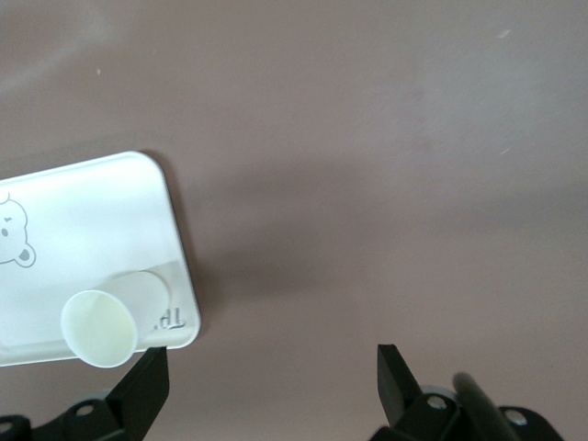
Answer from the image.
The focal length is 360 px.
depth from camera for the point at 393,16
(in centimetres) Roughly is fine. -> The depth is 31 centimetres.
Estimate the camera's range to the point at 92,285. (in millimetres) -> About 409 millimetres.
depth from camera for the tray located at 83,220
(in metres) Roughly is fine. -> The depth is 0.40 metres.
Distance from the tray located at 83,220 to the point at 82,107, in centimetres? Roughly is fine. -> They're about 12 centimetres apart.
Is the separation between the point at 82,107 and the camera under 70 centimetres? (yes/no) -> yes
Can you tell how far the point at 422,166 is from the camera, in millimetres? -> 330 millimetres.
